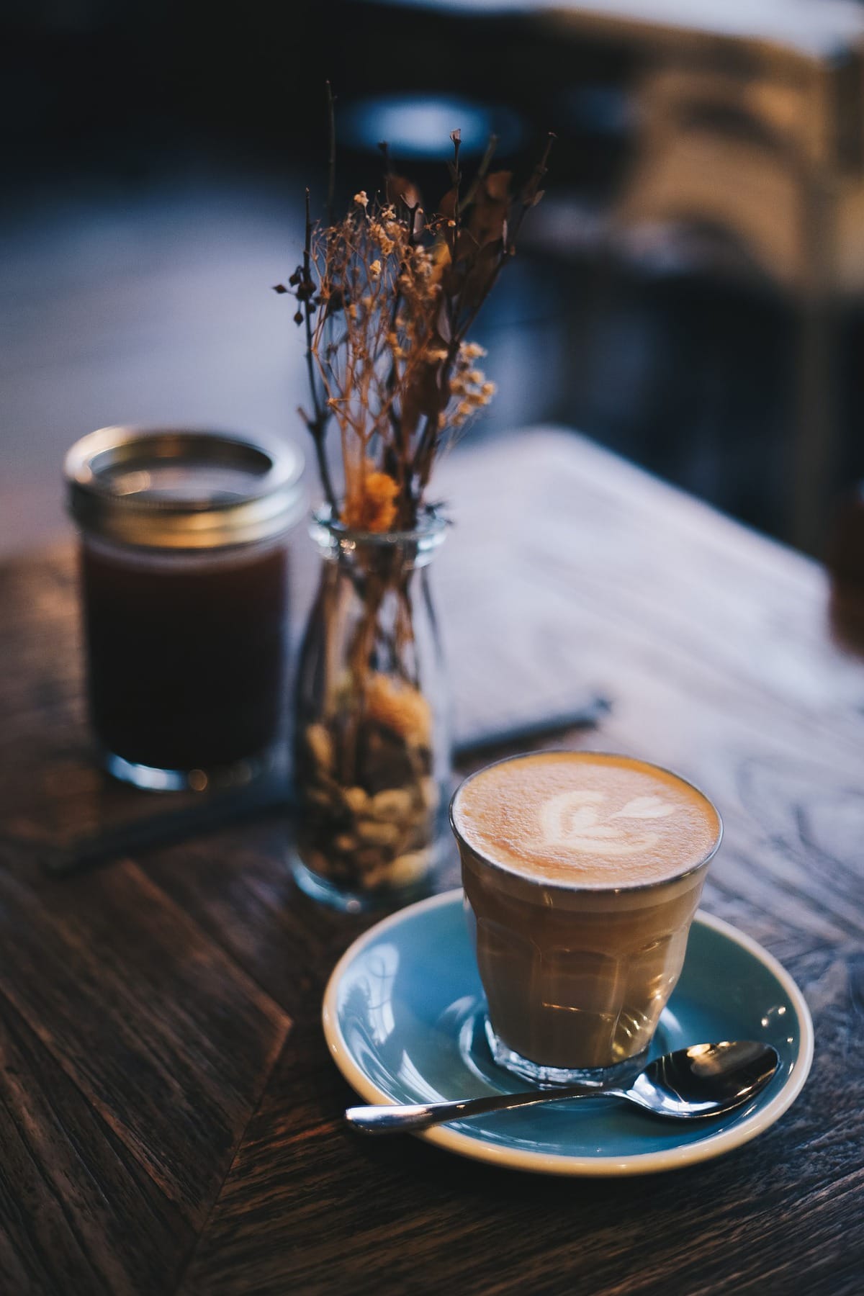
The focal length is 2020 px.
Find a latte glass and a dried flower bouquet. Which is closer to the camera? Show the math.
Latte glass: pixel (575, 955), depth ≈ 57.7 cm
Dried flower bouquet: pixel (380, 505), depth ≈ 65.3 cm
Depths: 57.7 < 65.3
Answer: latte glass
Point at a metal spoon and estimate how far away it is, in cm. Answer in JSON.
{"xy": [651, 1090], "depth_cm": 58.3}
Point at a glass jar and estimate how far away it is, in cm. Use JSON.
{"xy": [371, 721], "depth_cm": 68.2}
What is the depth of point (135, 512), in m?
0.734
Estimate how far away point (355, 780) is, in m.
0.684
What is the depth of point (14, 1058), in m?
0.617
